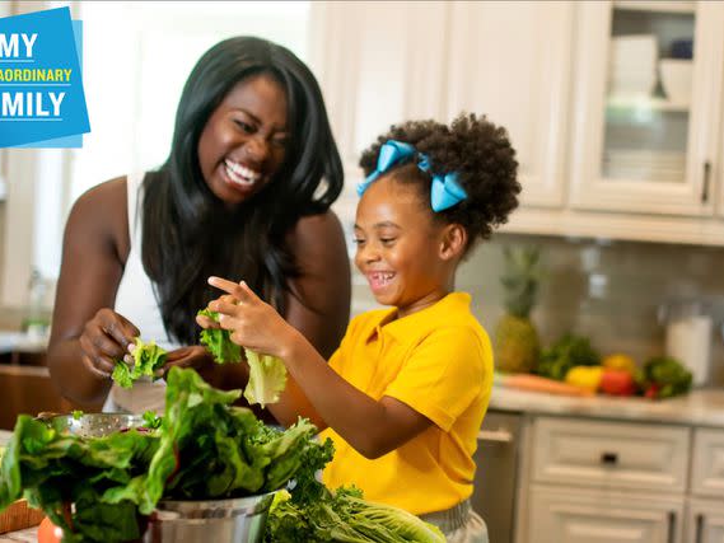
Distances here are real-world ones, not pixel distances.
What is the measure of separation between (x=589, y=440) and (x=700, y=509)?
29 cm

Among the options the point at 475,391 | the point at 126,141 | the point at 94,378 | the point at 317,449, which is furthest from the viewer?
the point at 126,141

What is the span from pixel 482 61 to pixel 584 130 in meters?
0.31

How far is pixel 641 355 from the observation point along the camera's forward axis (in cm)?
287

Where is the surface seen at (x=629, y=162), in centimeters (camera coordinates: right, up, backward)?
(68, 28, -264)

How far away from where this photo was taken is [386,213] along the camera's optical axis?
1.59 metres

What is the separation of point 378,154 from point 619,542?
1.16 m

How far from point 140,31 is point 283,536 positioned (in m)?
2.03

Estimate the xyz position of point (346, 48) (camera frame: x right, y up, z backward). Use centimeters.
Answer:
(-4, 57, -263)

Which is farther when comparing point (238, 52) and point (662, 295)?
point (662, 295)

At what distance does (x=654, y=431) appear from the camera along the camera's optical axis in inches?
91.7

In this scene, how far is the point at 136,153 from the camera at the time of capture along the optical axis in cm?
245

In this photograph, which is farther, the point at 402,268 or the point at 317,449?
the point at 402,268

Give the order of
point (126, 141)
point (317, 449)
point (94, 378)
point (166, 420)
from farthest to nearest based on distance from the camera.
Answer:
1. point (126, 141)
2. point (94, 378)
3. point (317, 449)
4. point (166, 420)

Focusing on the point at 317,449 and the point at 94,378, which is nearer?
the point at 317,449

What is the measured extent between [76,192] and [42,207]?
24cm

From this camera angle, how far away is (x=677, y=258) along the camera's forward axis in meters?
2.88

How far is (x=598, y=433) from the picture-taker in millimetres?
2343

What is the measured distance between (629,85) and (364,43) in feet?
2.26

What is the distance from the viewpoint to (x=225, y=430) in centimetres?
85

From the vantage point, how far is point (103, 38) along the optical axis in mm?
2516

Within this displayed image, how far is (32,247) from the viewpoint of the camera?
3.00m

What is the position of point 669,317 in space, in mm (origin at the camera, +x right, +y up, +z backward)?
(844, -126, -2834)
